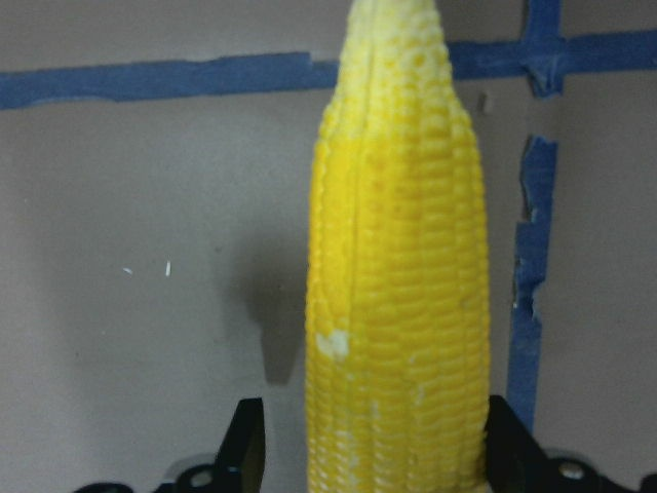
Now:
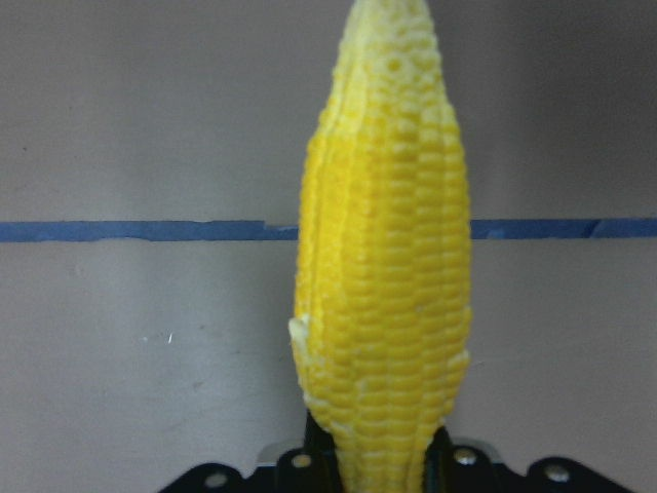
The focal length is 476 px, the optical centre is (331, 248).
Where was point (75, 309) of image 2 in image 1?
[15, 226]
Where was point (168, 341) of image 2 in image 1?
[166, 273]
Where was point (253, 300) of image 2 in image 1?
[295, 200]
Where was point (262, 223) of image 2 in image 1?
[305, 57]
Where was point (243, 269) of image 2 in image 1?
[276, 145]
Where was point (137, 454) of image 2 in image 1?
[136, 442]
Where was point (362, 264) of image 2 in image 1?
moved
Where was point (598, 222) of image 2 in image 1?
out of view
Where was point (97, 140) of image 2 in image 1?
out of view
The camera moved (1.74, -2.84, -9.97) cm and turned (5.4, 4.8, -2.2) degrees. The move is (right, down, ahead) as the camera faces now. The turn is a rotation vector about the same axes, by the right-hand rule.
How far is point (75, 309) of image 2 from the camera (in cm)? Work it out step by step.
In image 1: (15, 226)
Lens distortion: small
Corrected for the turn = (15, 226) rotated by (-5.4, -4.8, 2.2) degrees = (-45, 257)
Parallax in x = -45 - 75 = -120 px
Pixels from centre = -45 - 331 = -376 px
Depth = (focal length * move right - pixels from centre * move ahead) / parallax = (476 * 1.74 - (-376) * (-9.97)) / (-120) = (828.24 - 3748.72) / (-120) = -2920.48 / (-120) = 24.3 cm
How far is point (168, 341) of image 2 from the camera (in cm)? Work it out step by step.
In image 1: (166, 273)
Lens distortion: small
Corrected for the turn = (166, 273) rotated by (-5.4, -4.8, 2.2) degrees = (116, 313)
Parallax in x = 116 - 168 = -52 px
Pixels from centre = 116 - 331 = -215 px
Depth = (focal length * move right - pixels from centre * move ahead) / parallax = (476 * 1.74 - (-215) * (-9.97)) / (-52) = (828.24 - 2143.55) / (-52) = -1315.31 / (-52) = 25.3 cm
